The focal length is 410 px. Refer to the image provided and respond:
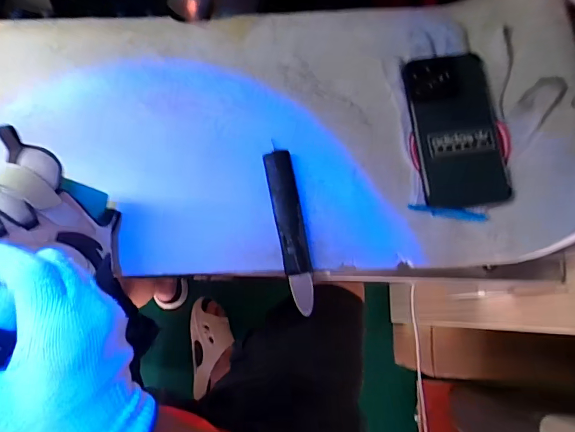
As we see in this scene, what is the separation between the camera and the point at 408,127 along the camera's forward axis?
0.442 metres

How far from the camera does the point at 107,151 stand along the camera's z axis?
1.444 feet

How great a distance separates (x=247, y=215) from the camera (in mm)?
427

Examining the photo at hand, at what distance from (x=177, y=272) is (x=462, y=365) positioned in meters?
0.708

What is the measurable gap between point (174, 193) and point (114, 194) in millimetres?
63

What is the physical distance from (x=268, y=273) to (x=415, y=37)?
305mm

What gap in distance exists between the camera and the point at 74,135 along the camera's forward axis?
0.439 metres

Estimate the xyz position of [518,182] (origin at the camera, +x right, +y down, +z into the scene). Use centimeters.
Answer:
(22.3, -3.2, 41.5)

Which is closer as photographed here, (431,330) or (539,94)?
(539,94)

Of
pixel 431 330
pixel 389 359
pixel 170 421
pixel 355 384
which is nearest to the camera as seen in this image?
pixel 170 421

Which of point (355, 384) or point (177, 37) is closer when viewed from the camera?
point (177, 37)

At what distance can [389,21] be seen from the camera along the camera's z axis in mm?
467

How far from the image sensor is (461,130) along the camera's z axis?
430mm

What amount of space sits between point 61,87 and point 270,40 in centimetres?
24.4

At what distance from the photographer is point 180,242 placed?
1.399ft

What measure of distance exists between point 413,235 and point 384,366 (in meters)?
0.785

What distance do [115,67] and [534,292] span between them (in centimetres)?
54.8

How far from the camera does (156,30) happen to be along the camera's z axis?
1.551 ft

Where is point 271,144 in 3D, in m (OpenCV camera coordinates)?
(-0.018, -0.077, 0.441)

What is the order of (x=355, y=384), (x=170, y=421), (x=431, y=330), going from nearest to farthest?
1. (x=170, y=421)
2. (x=355, y=384)
3. (x=431, y=330)

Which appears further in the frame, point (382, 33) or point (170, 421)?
point (382, 33)

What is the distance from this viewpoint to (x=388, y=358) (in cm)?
110.8

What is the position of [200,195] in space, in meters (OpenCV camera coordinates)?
(-0.095, -0.022, 0.438)
